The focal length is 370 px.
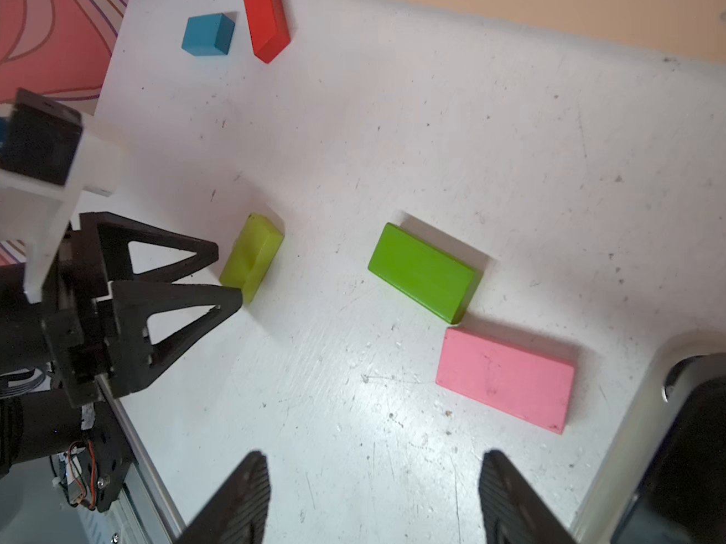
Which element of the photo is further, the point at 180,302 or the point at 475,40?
the point at 180,302

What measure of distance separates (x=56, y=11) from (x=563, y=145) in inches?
23.85

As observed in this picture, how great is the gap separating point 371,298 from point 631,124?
16.0 centimetres

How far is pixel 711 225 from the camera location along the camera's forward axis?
0.478 feet

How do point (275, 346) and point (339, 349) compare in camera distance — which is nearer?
point (339, 349)

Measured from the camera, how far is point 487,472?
8.8 cm

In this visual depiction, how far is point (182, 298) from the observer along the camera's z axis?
0.237m

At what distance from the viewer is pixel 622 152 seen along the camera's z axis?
0.165m

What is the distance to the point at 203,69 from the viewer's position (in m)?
0.370

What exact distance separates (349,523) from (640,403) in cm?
17.4

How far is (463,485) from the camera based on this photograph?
19.6 cm

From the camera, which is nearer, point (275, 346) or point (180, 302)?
point (180, 302)

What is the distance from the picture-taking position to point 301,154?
0.282 meters

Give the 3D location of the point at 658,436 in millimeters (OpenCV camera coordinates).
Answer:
(91, 47, 112)

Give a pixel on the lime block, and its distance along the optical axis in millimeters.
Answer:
[258, 255], 280 millimeters

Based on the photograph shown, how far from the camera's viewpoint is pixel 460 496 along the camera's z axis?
196 mm

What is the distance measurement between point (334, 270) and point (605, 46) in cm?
18.9

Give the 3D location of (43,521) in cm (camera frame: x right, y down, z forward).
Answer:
(-36.2, 26.4, 44.8)
